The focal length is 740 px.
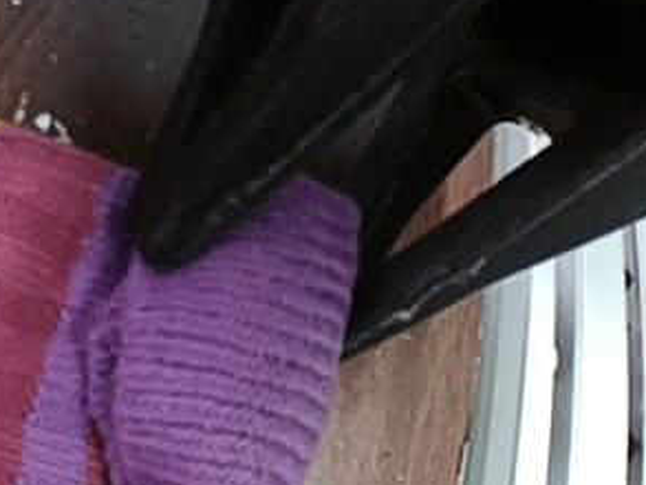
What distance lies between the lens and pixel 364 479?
0.424 ft

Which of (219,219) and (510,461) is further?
(510,461)

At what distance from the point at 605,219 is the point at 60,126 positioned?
0.092 m

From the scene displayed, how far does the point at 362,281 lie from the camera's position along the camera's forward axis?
121 millimetres

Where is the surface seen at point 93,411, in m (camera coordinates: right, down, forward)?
(-0.031, 0.023, 0.096)

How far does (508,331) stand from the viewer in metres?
0.168

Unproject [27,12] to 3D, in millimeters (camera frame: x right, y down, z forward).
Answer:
(-55, -43, 127)

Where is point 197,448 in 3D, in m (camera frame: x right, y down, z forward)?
(-0.015, 0.026, 0.088)

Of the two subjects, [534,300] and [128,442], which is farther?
[534,300]

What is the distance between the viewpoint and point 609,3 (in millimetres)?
103

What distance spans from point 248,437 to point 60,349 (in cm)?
3.0

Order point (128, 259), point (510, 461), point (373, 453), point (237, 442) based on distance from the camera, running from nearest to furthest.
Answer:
point (237, 442)
point (128, 259)
point (373, 453)
point (510, 461)

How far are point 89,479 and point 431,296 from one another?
0.057 m

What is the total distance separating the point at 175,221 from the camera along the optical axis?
0.096 metres

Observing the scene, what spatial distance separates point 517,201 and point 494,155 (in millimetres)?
81

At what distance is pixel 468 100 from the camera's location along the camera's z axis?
0.470 feet

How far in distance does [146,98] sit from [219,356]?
6.1 cm

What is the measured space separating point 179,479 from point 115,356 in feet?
0.070

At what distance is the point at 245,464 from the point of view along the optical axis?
0.088 meters

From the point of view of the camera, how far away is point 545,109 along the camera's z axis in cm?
11.8

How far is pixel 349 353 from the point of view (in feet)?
0.392

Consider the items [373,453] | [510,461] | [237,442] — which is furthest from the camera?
[510,461]
